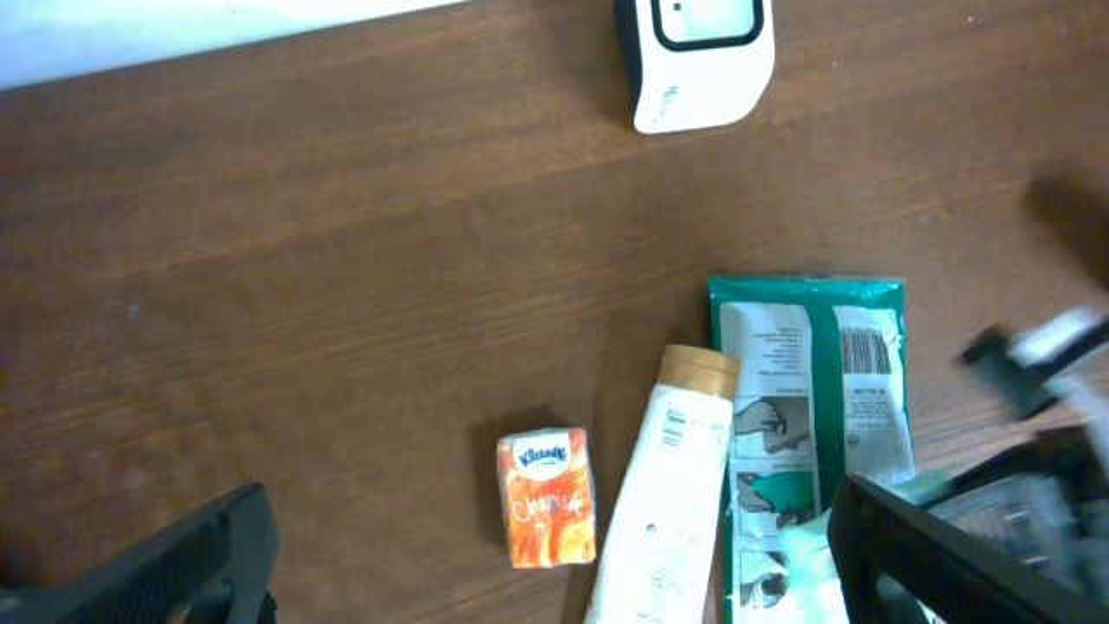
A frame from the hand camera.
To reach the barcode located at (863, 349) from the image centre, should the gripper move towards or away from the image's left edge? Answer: away from
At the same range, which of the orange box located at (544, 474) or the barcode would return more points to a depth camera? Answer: the orange box
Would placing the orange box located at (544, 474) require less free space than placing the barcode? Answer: no
